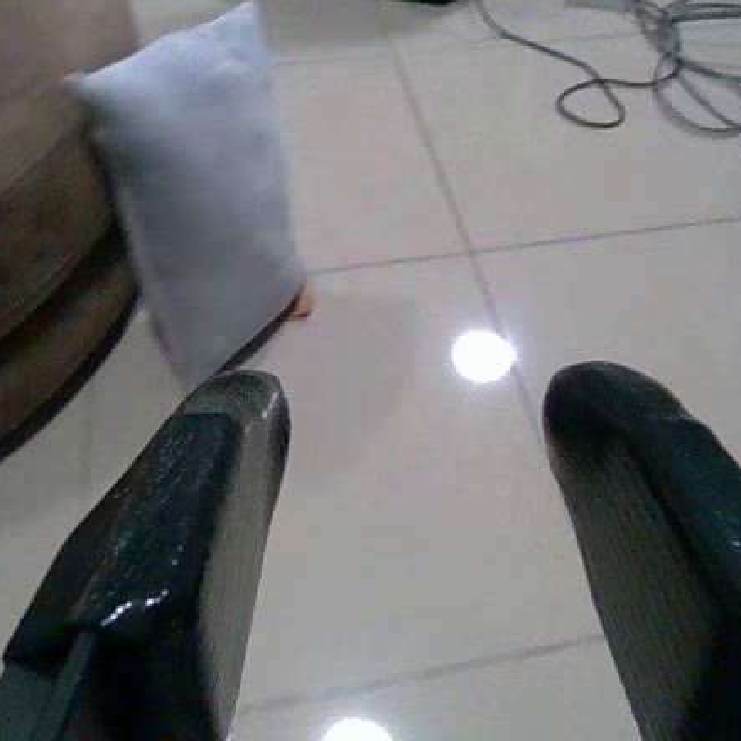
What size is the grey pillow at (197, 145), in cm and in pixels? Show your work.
Actual size ≈ 35.6 cm
Edges: (161, 40), (261, 328)
Size in pixels = √((261 - 161)² + (328 - 40)²) = 305 px
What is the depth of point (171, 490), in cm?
6.6
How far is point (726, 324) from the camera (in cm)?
96.5
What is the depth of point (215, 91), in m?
0.732
